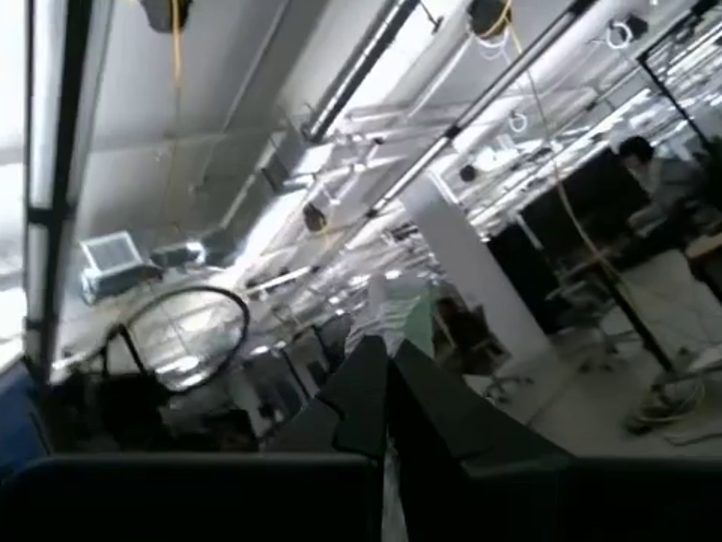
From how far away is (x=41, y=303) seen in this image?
8.524 ft

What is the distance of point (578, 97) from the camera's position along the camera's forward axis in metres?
4.918

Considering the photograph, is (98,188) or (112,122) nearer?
(112,122)

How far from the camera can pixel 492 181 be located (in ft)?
17.397

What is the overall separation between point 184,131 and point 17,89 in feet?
3.742

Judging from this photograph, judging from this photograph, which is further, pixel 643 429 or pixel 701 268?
pixel 643 429

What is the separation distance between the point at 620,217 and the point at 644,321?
820 millimetres

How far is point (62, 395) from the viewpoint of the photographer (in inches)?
15.54

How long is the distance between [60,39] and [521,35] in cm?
373.4

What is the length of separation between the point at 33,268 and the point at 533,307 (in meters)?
4.639

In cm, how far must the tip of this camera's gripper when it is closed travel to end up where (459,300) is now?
549.9

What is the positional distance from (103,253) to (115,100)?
4.429 feet

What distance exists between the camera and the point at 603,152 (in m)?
3.014

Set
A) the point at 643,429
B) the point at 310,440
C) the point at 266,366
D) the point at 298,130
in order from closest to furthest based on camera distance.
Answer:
the point at 310,440, the point at 643,429, the point at 298,130, the point at 266,366

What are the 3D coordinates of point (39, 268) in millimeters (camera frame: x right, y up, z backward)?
(-1570, 11, -2298)

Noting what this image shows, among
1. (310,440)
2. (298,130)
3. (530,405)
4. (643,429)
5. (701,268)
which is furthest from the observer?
(530,405)

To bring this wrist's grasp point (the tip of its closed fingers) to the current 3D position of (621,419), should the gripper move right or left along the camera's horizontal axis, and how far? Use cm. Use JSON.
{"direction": "right", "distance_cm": 172.3}

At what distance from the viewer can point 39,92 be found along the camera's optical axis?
1405 mm

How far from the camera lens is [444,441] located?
0.206ft

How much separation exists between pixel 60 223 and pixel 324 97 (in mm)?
2334

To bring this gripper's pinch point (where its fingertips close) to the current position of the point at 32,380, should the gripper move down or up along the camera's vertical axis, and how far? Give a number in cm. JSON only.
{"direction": "down", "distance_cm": 18.4}

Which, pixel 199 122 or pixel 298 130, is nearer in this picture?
pixel 199 122

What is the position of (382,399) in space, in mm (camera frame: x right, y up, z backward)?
(3, -20, -76)

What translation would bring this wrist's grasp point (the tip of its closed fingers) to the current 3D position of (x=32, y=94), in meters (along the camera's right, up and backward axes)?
(-0.994, 0.551, -1.302)

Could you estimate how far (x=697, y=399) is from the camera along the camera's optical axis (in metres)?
2.925

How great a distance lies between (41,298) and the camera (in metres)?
2.548

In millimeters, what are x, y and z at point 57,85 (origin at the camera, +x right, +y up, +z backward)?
(-899, 551, -1395)
